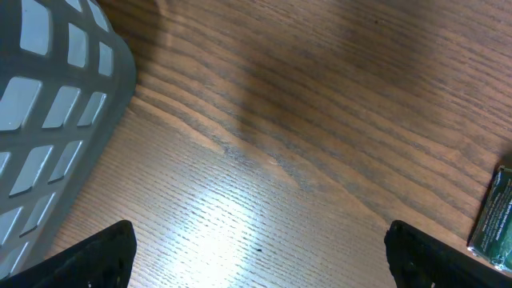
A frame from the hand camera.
- the dark green ointment box at 490,246 left or right of hand: right
- wrist image vertical delta from the gripper axis to the dark green ointment box at 490,246 (centimeters): 6 down
- jaw tips to the dark green ointment box at 490,246 forward along the tool axis (centimeters): 5
